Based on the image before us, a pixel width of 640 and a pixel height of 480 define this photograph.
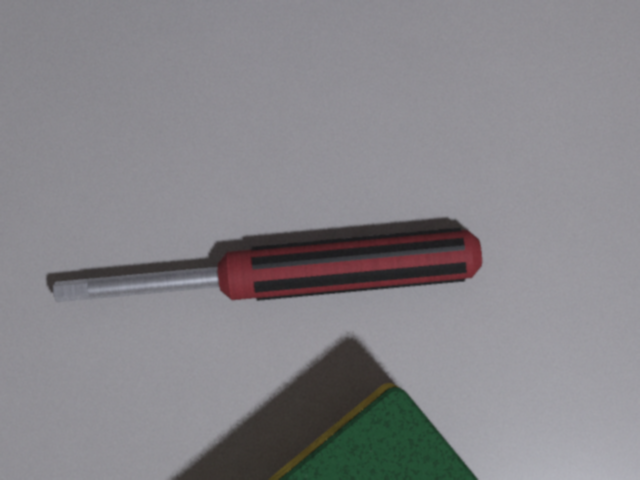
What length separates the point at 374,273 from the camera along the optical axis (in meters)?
0.350

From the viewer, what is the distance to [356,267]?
1.149 ft

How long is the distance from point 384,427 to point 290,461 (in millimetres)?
44

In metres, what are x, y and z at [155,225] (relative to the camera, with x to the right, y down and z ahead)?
(-0.048, -0.004, 0.366)

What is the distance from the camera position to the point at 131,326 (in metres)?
0.363

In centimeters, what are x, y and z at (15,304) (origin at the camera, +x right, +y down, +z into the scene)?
(-8.8, 1.9, 36.4)

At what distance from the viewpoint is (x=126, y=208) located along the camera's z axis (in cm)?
36.6

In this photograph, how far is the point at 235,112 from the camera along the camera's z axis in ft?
1.209

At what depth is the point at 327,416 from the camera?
361mm

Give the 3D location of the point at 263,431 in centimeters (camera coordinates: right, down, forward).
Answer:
(-1.6, 5.5, 36.1)

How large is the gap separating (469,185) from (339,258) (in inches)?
1.84

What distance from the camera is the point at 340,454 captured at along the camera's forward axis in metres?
0.323

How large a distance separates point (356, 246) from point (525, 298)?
5.3 cm

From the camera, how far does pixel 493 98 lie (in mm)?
369

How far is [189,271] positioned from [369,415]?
69mm

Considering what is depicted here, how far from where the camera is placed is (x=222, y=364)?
36.3cm

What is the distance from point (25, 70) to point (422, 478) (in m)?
0.166

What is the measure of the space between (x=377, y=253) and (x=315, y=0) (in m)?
0.080
